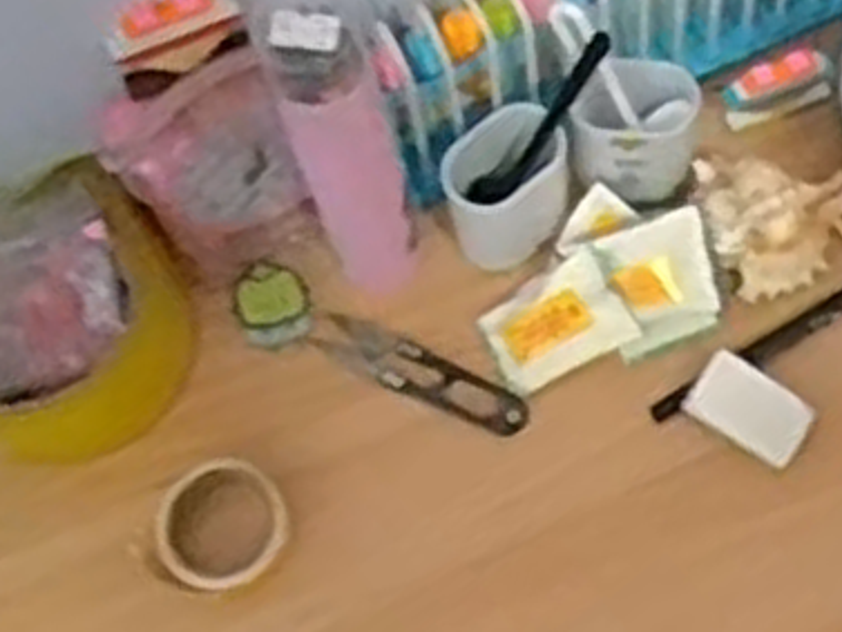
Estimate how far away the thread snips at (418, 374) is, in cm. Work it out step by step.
Endpoints: (324, 318), (530, 421)
Physical span ~ 9.4 cm
Span in pixels = sqrt((530 - 324)**2 + (421 - 318)**2) = 230 px
Focal length ~ 1640 px
Depth = focal length * physical span / span in pixels = 1640 * 9.4 / 230 = 67.0 cm
